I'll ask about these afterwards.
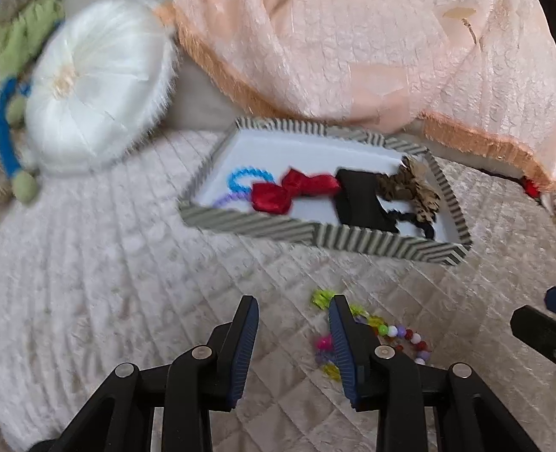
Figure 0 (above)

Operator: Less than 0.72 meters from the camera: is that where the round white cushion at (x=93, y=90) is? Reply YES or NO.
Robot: YES
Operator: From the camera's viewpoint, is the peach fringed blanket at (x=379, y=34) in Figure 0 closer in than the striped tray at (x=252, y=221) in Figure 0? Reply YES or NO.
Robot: NO
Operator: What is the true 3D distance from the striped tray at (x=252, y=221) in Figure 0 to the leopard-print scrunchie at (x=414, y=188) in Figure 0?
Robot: 0.221 meters
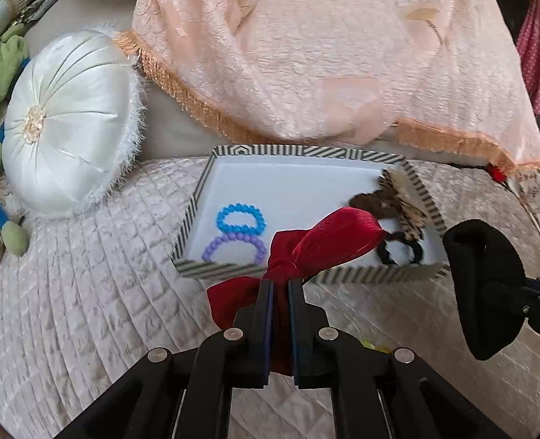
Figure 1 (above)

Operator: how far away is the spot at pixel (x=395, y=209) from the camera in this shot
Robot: 0.307 meters
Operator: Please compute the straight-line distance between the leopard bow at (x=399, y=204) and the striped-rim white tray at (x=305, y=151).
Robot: 0.173 meters
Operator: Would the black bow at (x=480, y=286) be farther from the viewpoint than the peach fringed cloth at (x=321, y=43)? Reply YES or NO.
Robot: NO
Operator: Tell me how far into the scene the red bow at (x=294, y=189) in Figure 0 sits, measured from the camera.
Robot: 0.301 meters
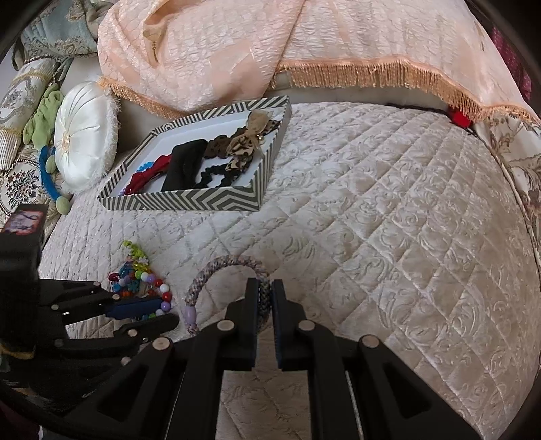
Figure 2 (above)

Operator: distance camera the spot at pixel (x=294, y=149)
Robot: 0.258 meters
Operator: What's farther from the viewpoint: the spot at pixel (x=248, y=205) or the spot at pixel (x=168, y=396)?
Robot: the spot at pixel (x=248, y=205)
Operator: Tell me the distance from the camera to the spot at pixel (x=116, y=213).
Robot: 0.311 meters
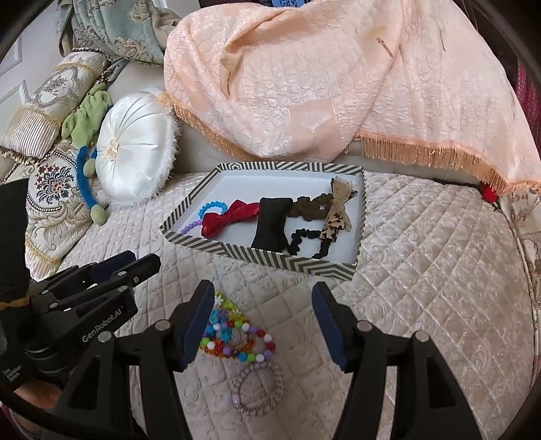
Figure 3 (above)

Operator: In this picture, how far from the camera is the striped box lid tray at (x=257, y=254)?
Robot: 0.268 meters
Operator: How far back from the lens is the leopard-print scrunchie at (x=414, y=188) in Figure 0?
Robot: 0.317 meters
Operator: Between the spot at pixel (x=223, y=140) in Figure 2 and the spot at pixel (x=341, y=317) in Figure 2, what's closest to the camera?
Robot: the spot at pixel (x=341, y=317) in Figure 2
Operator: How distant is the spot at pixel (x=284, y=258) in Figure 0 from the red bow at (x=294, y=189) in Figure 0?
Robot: 0.084 meters
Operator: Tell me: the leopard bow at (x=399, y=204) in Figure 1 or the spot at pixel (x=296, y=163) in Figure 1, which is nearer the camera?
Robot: the leopard bow at (x=399, y=204) in Figure 1
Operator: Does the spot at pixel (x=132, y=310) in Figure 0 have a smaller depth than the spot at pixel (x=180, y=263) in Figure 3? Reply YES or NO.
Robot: YES
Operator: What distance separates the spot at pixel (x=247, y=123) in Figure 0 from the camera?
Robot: 0.422 meters
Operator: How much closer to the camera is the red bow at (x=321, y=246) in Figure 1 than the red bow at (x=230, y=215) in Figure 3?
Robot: 0.206 meters
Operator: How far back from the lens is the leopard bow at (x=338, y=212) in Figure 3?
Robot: 0.274 meters
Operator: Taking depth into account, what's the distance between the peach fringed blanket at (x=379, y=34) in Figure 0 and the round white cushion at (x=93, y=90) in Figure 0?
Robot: 0.493 meters
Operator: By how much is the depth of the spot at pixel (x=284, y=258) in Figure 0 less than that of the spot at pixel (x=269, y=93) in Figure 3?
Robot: 0.119 meters
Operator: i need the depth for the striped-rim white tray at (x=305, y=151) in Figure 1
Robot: 0.389 meters
